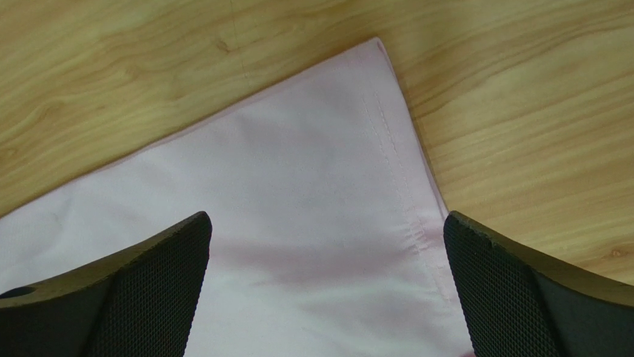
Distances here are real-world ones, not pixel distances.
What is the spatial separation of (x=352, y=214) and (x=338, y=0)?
0.114 m

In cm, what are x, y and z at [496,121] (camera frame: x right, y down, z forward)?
(9.0, -2.9, 19.1)

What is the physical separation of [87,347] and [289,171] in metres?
0.151

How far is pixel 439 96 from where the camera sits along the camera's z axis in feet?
0.626

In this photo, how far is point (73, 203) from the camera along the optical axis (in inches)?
10.02

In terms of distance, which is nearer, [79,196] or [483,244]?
[483,244]

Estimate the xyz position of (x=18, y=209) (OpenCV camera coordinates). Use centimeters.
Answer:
(-19.7, 2.0, 26.4)

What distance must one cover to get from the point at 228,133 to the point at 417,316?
0.165 meters

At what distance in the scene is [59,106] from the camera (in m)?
0.227

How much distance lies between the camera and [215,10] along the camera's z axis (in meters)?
0.190

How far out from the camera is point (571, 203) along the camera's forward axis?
0.203m

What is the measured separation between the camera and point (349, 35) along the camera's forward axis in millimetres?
186

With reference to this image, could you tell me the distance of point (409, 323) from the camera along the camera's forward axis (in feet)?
0.833

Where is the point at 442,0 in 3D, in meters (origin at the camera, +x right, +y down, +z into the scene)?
(0.057, -0.081, 0.173)

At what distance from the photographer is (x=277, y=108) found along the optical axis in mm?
207

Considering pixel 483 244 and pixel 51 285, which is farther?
pixel 483 244

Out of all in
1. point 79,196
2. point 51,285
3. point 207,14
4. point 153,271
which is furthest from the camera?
point 79,196

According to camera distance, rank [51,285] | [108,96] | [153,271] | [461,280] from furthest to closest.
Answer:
[108,96] → [461,280] → [153,271] → [51,285]

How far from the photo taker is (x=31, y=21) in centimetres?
20.8

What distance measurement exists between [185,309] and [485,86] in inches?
6.37

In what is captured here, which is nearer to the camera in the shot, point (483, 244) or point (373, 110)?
point (483, 244)

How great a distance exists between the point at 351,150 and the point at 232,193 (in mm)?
76

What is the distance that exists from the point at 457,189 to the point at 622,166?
0.082 meters
